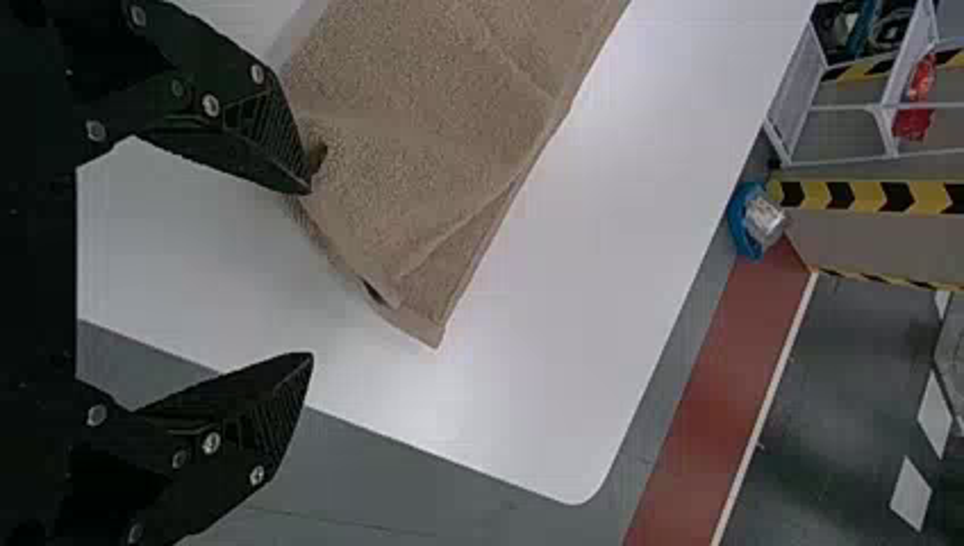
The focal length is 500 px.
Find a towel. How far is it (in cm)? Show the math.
Location: (433, 85)
Opposite edges: (302, 47), (527, 172)
Size in the image = sqrt((527 - 302)**2 + (172 - 47)**2) = 257 px
Real size ~ 16.3 cm
Depth = focal length * real size / size in the image = 500 * 16.3 / 257 = 31.7 cm
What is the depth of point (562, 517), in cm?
174.6
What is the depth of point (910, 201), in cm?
187.1
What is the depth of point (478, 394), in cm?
36.6
